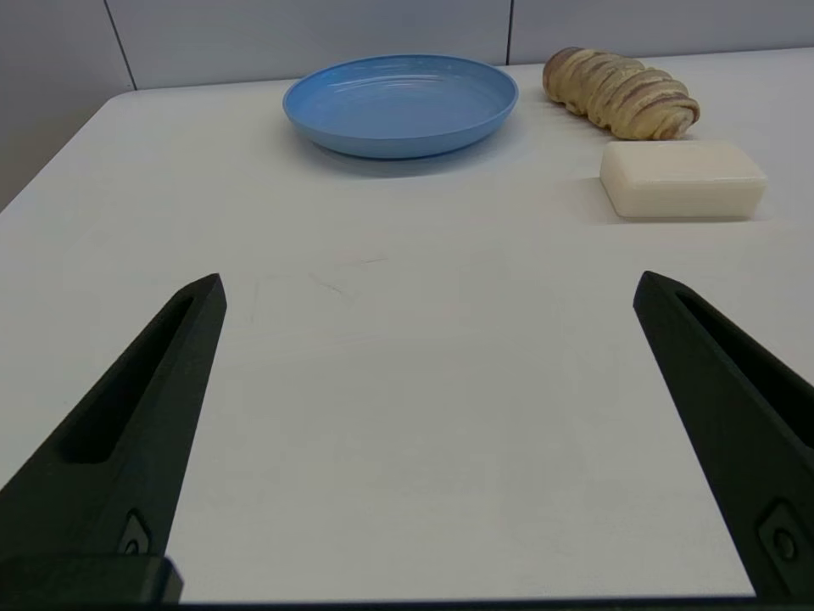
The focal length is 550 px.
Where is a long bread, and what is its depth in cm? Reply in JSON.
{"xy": [621, 93], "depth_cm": 42.5}
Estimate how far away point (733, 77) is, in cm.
52.9
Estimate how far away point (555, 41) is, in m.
0.58
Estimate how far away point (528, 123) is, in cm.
47.2
